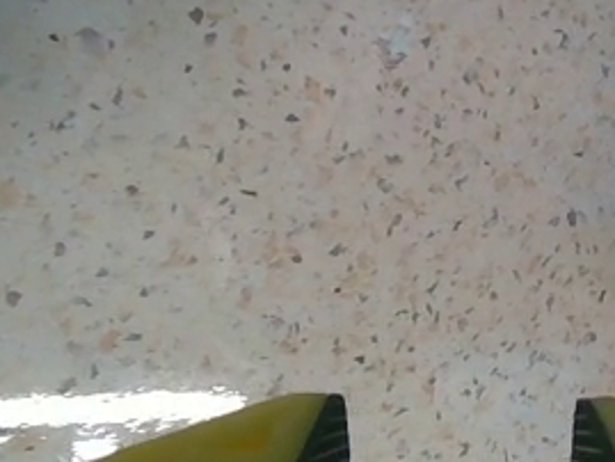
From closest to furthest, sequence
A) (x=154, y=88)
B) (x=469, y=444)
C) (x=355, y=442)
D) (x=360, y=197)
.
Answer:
(x=154, y=88) → (x=360, y=197) → (x=355, y=442) → (x=469, y=444)

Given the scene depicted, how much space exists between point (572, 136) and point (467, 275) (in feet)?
0.135

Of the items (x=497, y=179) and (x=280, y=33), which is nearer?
(x=280, y=33)

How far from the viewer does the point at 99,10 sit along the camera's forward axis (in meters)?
0.136

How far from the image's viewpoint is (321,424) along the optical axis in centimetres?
8.3

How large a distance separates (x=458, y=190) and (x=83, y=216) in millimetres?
78

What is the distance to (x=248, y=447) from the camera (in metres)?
0.081

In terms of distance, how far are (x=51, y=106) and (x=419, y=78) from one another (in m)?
0.069

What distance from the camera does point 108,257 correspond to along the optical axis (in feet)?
0.500

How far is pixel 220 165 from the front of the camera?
0.514 feet

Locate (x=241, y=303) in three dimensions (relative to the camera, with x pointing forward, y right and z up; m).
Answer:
(0.169, -0.011, -0.013)

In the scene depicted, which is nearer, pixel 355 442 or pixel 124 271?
pixel 124 271

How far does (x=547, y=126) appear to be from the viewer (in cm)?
19.6

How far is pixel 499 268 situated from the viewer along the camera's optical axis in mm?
203

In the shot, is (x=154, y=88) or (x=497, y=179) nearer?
(x=154, y=88)

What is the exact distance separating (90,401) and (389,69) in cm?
7.8

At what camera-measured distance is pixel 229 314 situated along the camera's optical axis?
169mm

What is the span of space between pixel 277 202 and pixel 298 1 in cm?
3.7

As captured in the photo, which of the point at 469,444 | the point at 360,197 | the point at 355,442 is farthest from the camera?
the point at 469,444

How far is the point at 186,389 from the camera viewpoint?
17.0 cm

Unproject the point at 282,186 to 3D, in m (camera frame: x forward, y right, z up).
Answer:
(0.165, -0.004, 0.008)

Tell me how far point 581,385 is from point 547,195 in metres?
0.061

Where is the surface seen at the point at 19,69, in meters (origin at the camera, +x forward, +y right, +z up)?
(0.134, -0.041, 0.024)
